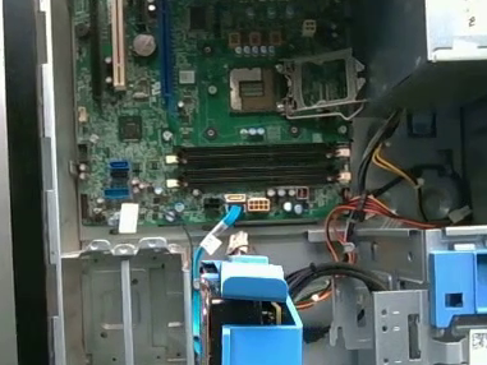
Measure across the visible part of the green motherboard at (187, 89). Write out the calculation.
Real span ≈ 24.7 cm
Opposite edges: (76, 92), (360, 85)
Apparent span = √((360 - 76)² + (92 - 85)²) = 284 px
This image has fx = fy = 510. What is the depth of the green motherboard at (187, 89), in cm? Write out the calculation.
Depth = focal length · real span / apparent span = 510 · 24.7 / 284 = 44.4 cm
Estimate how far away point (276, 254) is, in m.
0.465
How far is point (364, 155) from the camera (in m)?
0.449
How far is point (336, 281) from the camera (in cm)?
41.2
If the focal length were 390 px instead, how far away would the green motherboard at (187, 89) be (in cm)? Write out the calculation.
Depth = focal length · real span / apparent span = 390 · 24.7 / 284 = 33.9 cm
